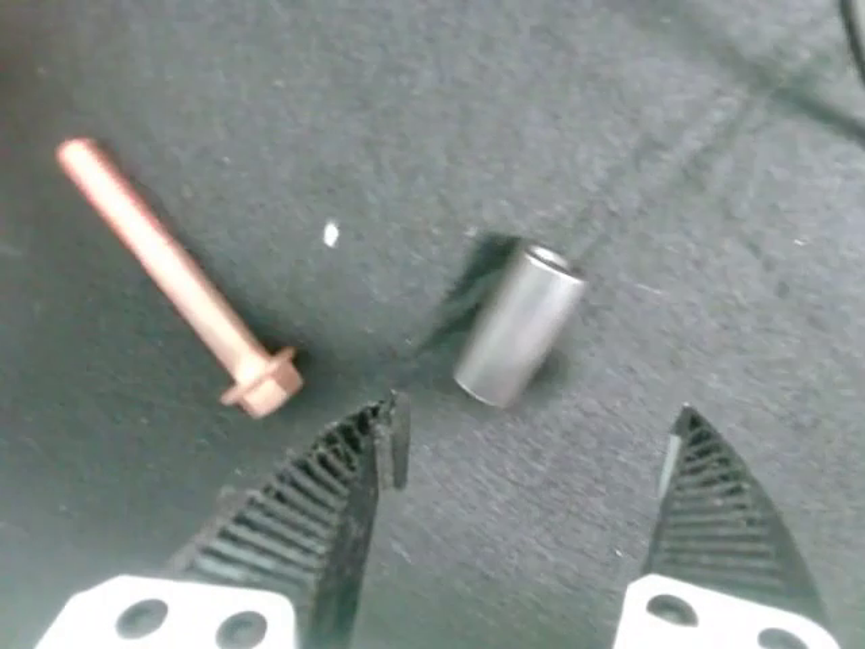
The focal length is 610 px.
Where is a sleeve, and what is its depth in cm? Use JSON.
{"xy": [521, 326], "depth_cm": 15.6}
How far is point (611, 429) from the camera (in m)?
0.16
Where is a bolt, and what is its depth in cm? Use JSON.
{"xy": [177, 279], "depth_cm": 16.3}
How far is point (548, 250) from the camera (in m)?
0.15
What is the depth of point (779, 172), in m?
0.13
